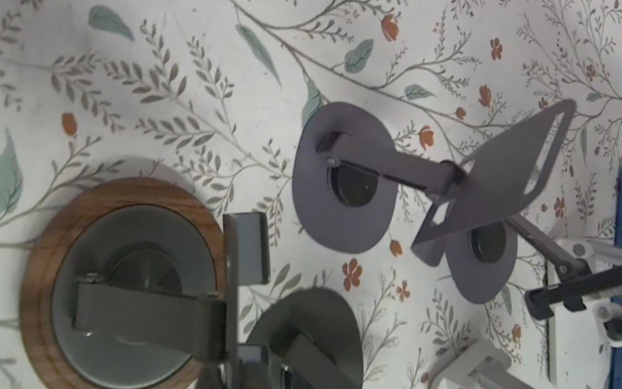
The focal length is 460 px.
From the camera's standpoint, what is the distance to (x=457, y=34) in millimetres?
350

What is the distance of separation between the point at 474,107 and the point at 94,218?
11.26 inches

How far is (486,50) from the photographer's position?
37.2cm

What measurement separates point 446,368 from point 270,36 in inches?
9.28

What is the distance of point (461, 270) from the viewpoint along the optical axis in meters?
0.35

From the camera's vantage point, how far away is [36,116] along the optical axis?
178mm

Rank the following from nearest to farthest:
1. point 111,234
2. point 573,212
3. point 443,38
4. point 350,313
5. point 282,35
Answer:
point 111,234
point 282,35
point 350,313
point 443,38
point 573,212

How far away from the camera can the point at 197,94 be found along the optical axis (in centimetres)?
22.2

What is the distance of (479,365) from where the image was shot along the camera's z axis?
33.9cm

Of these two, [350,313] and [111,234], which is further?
[350,313]

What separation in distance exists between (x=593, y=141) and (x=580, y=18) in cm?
10.8

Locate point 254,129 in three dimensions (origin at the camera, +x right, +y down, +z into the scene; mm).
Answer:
(-32, -33, 244)

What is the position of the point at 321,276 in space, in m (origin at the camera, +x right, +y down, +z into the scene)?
(0.003, 0.042, 0.277)

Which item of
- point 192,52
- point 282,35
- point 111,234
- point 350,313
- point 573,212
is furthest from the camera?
point 573,212

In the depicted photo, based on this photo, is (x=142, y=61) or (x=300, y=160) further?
(x=300, y=160)

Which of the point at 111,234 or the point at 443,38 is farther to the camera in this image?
the point at 443,38

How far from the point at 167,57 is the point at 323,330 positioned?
0.17 meters

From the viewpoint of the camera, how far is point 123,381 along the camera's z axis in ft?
0.63

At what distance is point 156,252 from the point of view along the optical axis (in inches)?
7.69

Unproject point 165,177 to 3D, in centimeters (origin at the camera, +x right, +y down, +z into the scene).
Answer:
(-7.1, -0.8, 21.4)

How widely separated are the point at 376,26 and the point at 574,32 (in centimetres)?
25.3

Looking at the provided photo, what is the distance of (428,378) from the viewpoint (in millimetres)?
337

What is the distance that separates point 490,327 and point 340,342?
0.14 m
